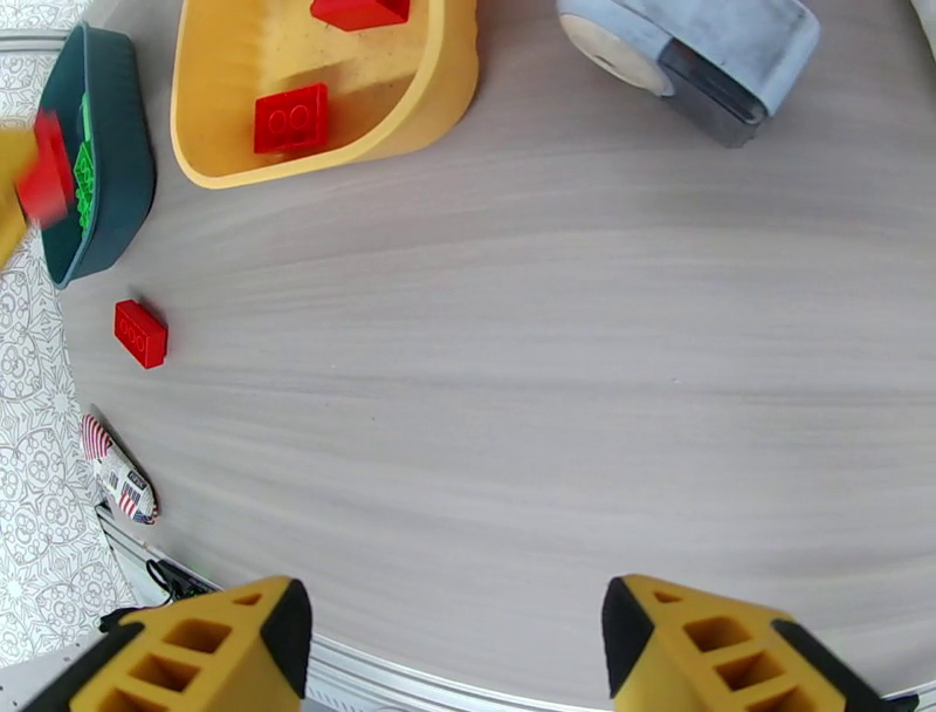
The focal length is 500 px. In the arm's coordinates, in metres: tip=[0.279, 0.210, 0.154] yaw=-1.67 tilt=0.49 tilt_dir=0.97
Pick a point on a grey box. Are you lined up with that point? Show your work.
Grey box: pixel (703, 52)
Where the gripper would land: (604, 400)
Error right in the picture: about 0.042 m
Error up in the picture: about 0.133 m
Picture right, in the arm's axes = (cos(yaw), sin(yaw)) = (cos(-1.67), sin(-1.67)) = (-0.099, -0.995)
Picture up, in the arm's axes = (-sin(yaw), cos(yaw)) = (0.995, -0.099)
Move = error right * picture right + error up * picture up = 0.042 * (-0.099, -0.995) + 0.133 * (0.995, -0.099) = (0.128, -0.055) m
New position = tip + move = (0.279, 0.210) + (0.128, -0.055) = (0.407, 0.155) m
Length of the move = sqrt(0.128^2 + (-0.055)^2) = 0.139 m
Lined up (within 0.02 m)? 0.139 >= 0.02, so no
